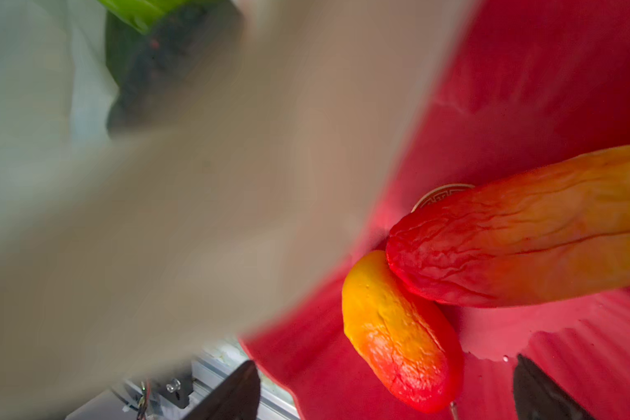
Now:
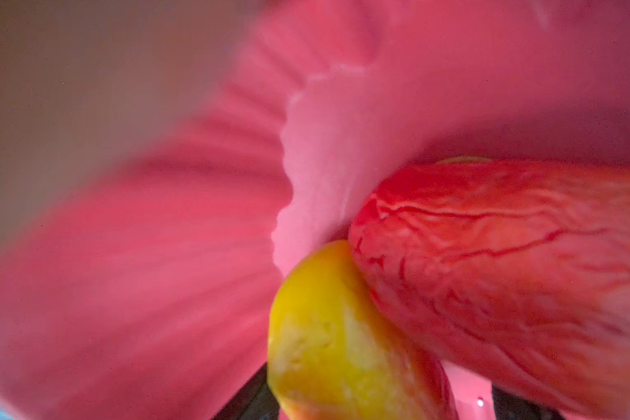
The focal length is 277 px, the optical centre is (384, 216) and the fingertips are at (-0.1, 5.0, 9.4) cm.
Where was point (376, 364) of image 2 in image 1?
[394, 305]
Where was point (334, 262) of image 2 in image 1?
[373, 261]
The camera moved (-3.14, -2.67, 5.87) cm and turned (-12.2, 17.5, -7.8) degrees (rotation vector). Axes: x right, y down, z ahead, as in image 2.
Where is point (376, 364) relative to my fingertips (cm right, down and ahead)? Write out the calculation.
Match in image 1: (394, 305)
Lens distortion: small
Without the rotation = (394, 305) rotated by (12.2, -17.5, 7.8) degrees = (301, 240)
Shift in y = 240 - 364 = -124 px
Pixels from centre = 240 - 216 = 24 px
Depth = (focal length * move down - pixels from centre * move ahead) / shift = (277 * (-2.67) - 24 * 5.87) / (-124) = (-739.59 - 140.88) / (-124) = -880.47 / (-124) = 7.1 cm
Right of the camera ~ -0.2 cm
Down from the camera ~ 3.6 cm
From the fingertips = (right, down, depth) - fingertips = (-0.2, 3.6, 7.1) - (-0.1, 5.0, 9.4) = (-0.1, -1.4, -2.3) cm
Between the fingers? no
